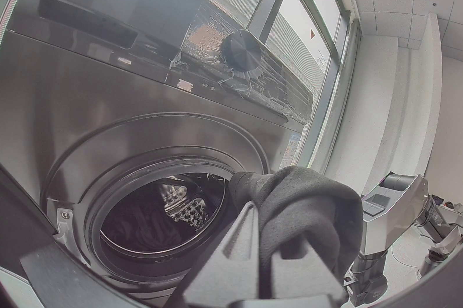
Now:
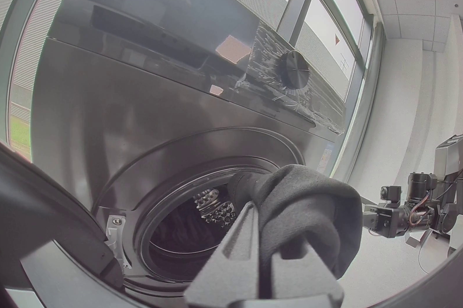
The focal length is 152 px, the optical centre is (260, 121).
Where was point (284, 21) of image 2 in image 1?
[258, 12]
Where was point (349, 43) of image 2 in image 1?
[324, 38]
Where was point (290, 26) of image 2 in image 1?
[263, 17]
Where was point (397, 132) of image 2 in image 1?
[371, 125]
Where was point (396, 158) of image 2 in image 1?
[371, 150]
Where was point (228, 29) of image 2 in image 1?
[165, 9]
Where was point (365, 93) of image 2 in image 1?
[340, 87]
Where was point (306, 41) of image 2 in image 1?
[280, 33]
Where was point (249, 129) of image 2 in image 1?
[190, 115]
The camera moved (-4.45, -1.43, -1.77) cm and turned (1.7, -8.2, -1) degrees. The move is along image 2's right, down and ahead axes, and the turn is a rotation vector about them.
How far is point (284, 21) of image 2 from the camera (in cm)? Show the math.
Match in image 1: (258, 12)
Lens distortion: too large to triangulate
Depth ≈ 94.5 cm
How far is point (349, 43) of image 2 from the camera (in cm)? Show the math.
Match in image 1: (324, 38)
Lens distortion: too large to triangulate
Depth ≈ 165.0 cm
